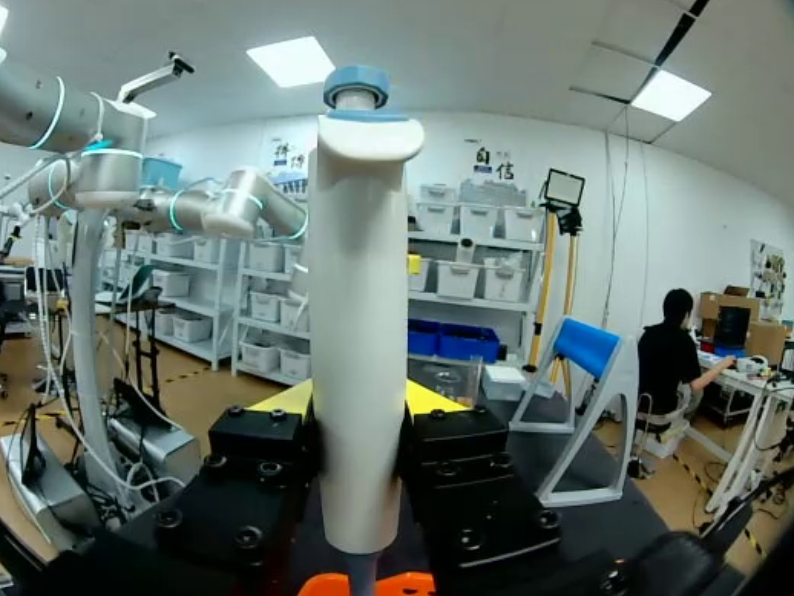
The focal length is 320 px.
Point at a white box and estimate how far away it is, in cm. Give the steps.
Position in the image: (457, 278)
Opposite edges: (436, 278), (476, 282)
Size in the image = √((476 - 436)² + (282 - 278)²) = 40 px
Actual size ≈ 26.8 cm
Depth = focal length · actual size / size in the image = 320 · 26.8 / 40 = 214.4 cm
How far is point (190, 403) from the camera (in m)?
1.899
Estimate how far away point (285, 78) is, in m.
2.404
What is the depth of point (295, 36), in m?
1.861
